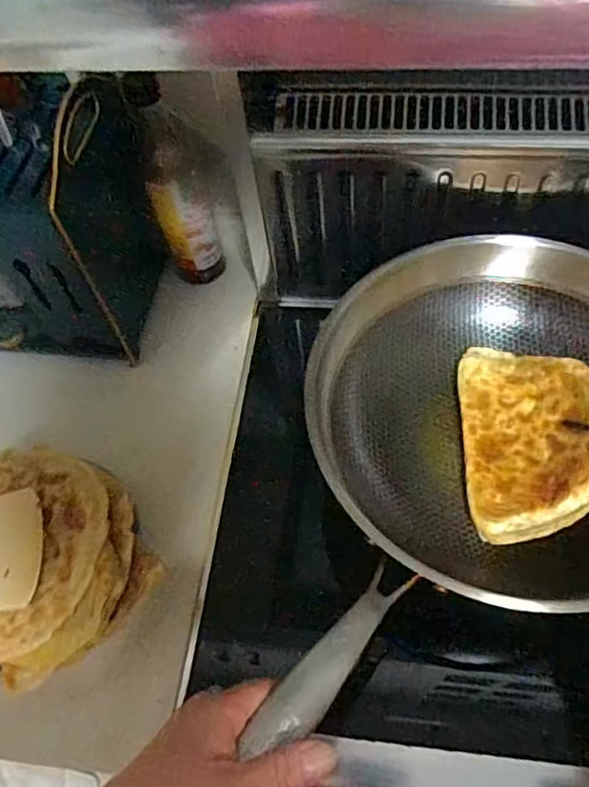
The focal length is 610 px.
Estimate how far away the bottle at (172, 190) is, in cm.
66.0
